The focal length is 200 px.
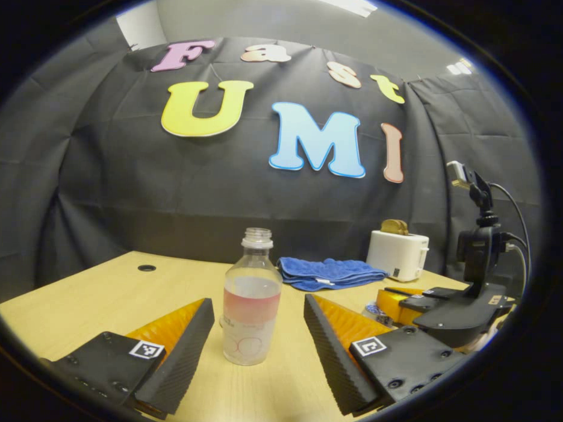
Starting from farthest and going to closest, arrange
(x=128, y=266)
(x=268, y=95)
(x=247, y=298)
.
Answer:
1. (x=268, y=95)
2. (x=128, y=266)
3. (x=247, y=298)

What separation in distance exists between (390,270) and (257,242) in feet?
1.954

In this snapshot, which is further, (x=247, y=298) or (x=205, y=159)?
(x=205, y=159)

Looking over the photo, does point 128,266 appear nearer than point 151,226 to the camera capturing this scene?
Yes

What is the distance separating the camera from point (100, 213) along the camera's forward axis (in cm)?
50.9

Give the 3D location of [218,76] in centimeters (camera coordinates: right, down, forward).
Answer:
(-23.6, -66.0, 59.5)

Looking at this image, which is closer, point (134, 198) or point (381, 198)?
point (134, 198)

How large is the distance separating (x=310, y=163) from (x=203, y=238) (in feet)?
1.545

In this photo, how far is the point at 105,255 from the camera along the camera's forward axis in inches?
20.11

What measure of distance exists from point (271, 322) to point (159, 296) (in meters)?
0.294

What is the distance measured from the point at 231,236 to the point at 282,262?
19.3 cm

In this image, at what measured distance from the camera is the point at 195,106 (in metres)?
0.580

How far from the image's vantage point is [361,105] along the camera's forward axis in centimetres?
70.7

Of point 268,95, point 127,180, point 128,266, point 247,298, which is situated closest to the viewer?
point 247,298

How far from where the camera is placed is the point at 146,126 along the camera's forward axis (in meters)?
0.542

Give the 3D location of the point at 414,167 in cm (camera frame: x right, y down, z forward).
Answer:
(66.5, -24.3, 75.7)

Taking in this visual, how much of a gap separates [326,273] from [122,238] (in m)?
0.738

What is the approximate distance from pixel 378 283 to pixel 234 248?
489mm

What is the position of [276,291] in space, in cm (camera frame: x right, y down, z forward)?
(-0.3, 9.0, 17.6)

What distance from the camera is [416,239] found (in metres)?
0.513

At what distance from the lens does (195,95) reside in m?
0.577

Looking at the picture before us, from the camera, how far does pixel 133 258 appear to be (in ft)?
1.604

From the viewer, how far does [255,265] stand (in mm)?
177
